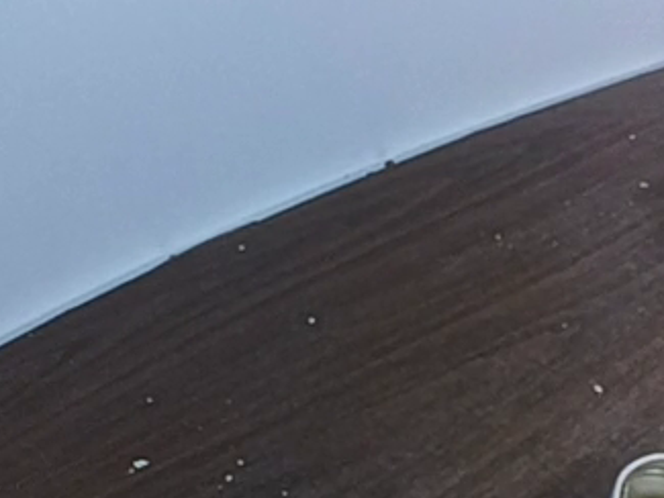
Q1. what is distance of the point at <92, 103> to the camera
[1] 0.832 meters
[2] 0.468 meters
A1. 2

Q2. In this image, which is closer: the point at <340, 221> or the point at <397, 427>?
[1] the point at <340, 221>
[2] the point at <397, 427>
A2. 2

Q3. Looking at this photo, what's the depth of the point at <144, 378>?
[1] 0.260 meters
[2] 0.412 meters
A3. 2

Q4. what depth is the point at <203, 209> at
[1] 0.544 meters
[2] 0.316 meters
A4. 1

Q5. which is deeper the point at <374, 88> or the point at <201, 435>
[1] the point at <201, 435>
[2] the point at <374, 88>
A5. 2

